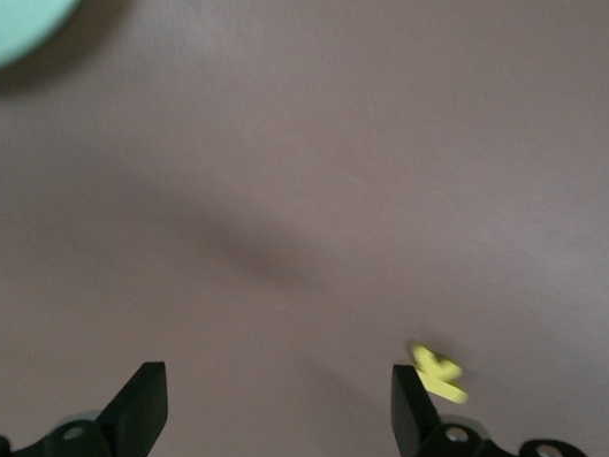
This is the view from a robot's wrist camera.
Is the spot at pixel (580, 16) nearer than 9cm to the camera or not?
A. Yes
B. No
B
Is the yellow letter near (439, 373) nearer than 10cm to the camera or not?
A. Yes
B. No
B
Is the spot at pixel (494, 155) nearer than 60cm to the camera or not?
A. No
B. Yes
B
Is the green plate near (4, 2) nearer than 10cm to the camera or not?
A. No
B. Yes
A
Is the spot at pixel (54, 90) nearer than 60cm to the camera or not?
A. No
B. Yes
B
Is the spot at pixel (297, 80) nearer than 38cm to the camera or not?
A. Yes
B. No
A
